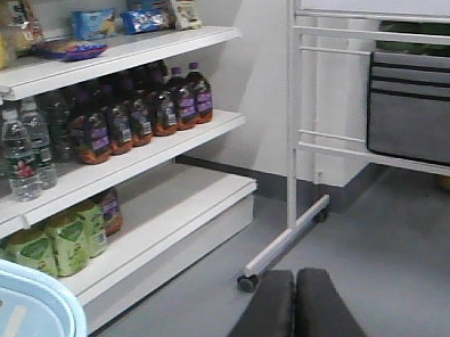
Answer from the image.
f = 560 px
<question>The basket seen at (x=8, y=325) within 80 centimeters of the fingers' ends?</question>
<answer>Yes.</answer>
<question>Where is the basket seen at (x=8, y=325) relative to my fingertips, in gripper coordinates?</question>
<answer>Left: 19.8 centimeters, down: 17.4 centimeters and forward: 23.6 centimeters.</answer>
